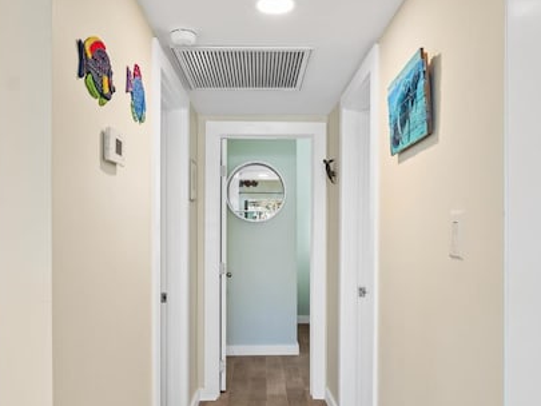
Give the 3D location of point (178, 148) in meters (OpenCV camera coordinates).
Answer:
(-0.60, -0.35, 3.14)

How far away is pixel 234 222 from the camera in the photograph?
5070 mm

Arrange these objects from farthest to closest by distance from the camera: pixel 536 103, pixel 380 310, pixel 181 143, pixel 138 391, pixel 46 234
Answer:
pixel 181 143 > pixel 380 310 > pixel 138 391 > pixel 46 234 > pixel 536 103

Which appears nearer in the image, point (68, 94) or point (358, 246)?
point (68, 94)

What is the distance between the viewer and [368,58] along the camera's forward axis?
2432 mm

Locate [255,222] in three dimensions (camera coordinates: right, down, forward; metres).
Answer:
(-0.16, 0.21, 5.05)

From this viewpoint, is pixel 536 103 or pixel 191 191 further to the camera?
pixel 191 191

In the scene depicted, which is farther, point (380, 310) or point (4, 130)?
point (380, 310)

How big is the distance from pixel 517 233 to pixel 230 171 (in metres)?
4.27

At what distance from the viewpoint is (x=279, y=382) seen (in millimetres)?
4165

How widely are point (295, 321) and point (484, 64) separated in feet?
13.9

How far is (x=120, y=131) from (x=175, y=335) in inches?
67.5

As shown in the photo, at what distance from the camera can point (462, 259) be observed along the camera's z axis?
1.34 meters

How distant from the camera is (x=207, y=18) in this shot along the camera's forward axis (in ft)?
6.69

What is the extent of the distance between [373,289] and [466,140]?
3.73 ft

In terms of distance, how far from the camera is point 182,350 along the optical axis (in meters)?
2.97

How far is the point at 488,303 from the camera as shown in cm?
117

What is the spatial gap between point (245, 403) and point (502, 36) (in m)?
3.23

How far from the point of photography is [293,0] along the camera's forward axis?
6.19 ft

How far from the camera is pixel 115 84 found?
1.57 meters

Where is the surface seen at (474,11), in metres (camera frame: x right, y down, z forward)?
(0.52, -0.49, 1.28)

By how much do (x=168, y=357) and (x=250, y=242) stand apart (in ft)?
7.25

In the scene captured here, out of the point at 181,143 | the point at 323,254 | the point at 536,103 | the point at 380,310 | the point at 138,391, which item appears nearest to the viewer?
the point at 536,103
